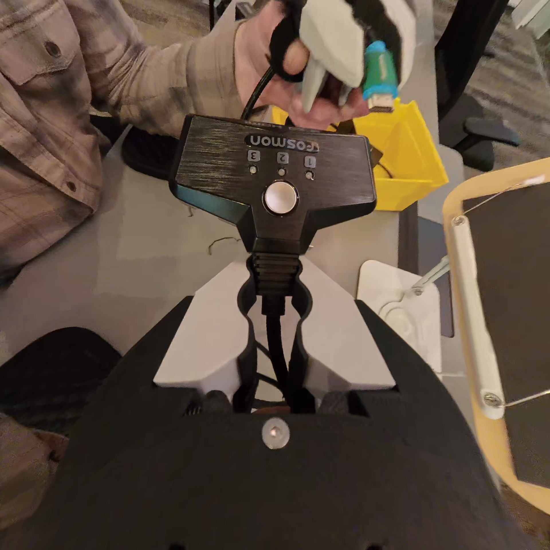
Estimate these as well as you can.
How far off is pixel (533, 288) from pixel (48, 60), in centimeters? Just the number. 55.3
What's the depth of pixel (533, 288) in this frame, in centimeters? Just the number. 22.7
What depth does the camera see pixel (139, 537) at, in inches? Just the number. 1.5
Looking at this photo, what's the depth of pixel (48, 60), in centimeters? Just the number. 24.7
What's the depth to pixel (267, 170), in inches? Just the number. 4.1
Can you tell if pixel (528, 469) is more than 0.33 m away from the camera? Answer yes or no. No.
